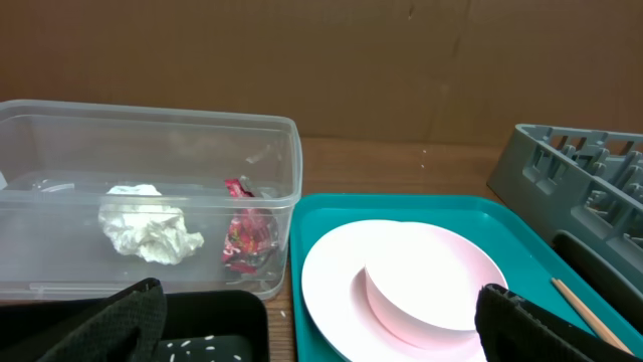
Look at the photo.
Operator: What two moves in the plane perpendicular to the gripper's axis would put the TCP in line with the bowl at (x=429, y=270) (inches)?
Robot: You'd move 4.1 in right and 5.8 in down.
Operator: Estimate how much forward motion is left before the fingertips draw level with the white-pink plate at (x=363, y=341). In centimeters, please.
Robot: About 10.3 cm, forward only.
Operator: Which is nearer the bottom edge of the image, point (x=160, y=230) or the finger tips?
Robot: The finger tips are nearer the bottom of the image than point (x=160, y=230).
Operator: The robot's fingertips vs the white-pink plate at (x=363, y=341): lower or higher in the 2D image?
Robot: In the 2D image, the robot's fingertips appear higher than the white-pink plate at (x=363, y=341).
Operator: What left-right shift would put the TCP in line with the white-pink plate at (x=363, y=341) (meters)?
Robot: Close to 0.032 m right.
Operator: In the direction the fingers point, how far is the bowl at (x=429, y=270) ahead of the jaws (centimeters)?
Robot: 17.8 cm in the pointing direction.
